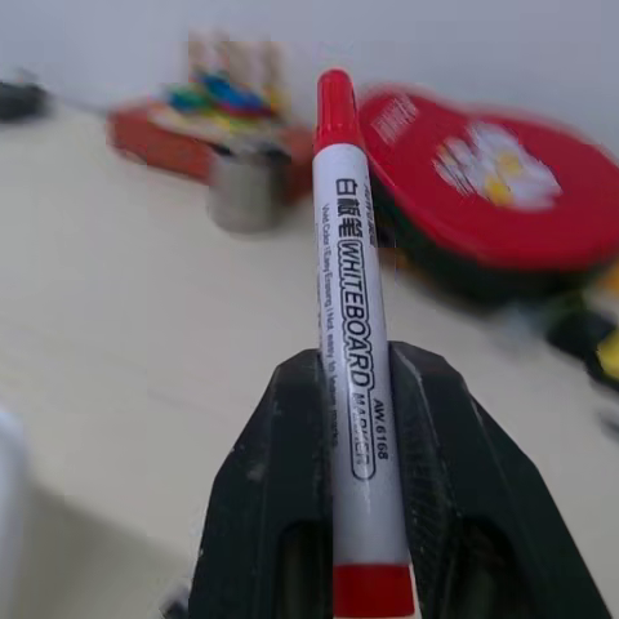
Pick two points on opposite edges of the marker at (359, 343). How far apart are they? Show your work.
True span ~ 1.2 cm
Edges: (320, 345), (387, 342)
Apparent span = sqrt((387 - 320)**2 + (345 - 342)**2) = 67 px
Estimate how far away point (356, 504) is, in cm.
7.8
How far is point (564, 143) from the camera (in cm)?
46.5
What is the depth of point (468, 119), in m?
0.461
